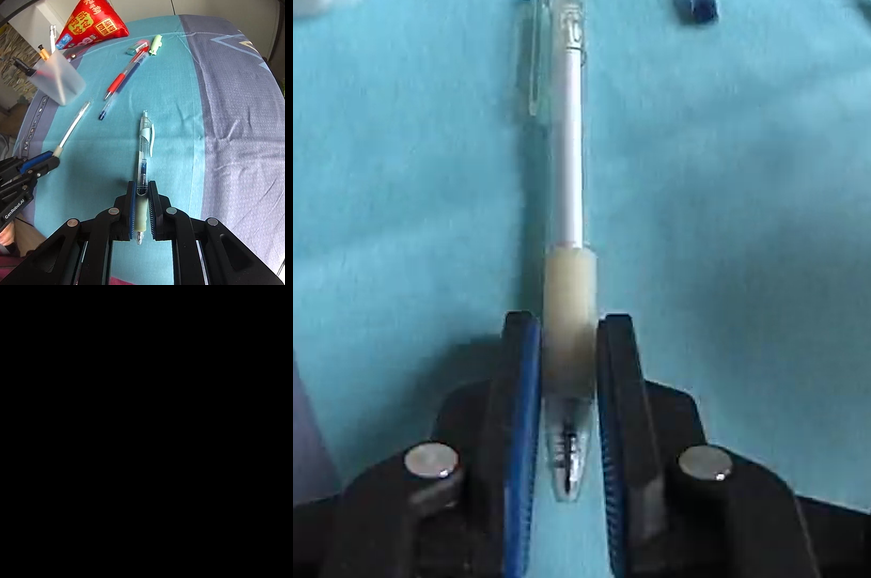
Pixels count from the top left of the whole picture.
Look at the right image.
### How far apart are the white pen at [569, 136] and point [679, 371] in real space, point to point? [metres] Just the number.
0.058

### Guess how far the white pen at [569, 136] is from the lens. [metres] Just the number.
0.145

### depth from camera for point [301, 437]
[metres] Just the number.
0.124

### Tell which is farther away: point [457, 352] or point [498, 388].
point [457, 352]

### How far off is point [623, 439] from whoever took this picture? [metres] Just the number.
0.089

### Find the depth of point [679, 371]. [metres] Just the number.
0.137

### depth from camera for point [435, 548]
[metres] Just the number.
0.073

### Determine whether point [304, 438] is located at a distance greater than 0.09 m from the camera. True or false?
True.

